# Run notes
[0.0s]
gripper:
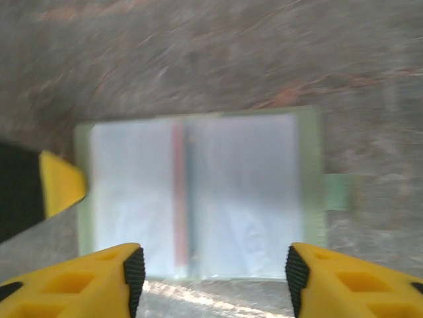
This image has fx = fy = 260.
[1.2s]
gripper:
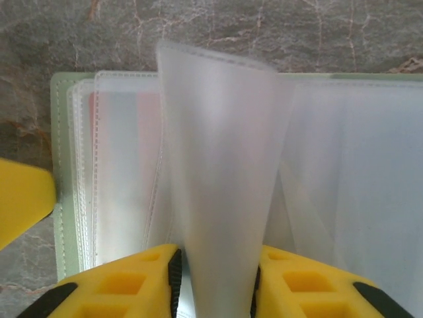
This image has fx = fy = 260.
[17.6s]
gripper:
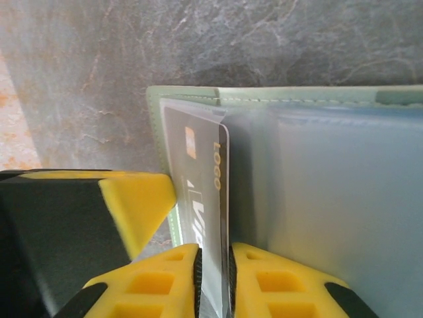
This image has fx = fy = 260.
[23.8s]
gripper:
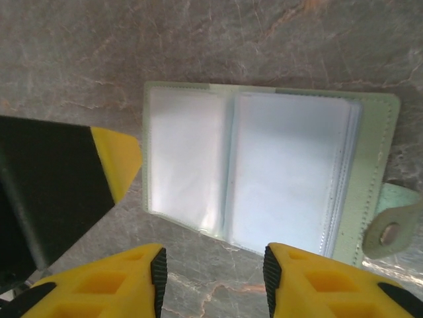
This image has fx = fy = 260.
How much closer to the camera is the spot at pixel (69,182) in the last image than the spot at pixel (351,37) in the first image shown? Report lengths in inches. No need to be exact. 2 inches.
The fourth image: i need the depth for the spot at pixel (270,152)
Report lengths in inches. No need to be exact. 6 inches.
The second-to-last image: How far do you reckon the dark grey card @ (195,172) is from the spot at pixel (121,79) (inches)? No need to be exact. 3 inches.
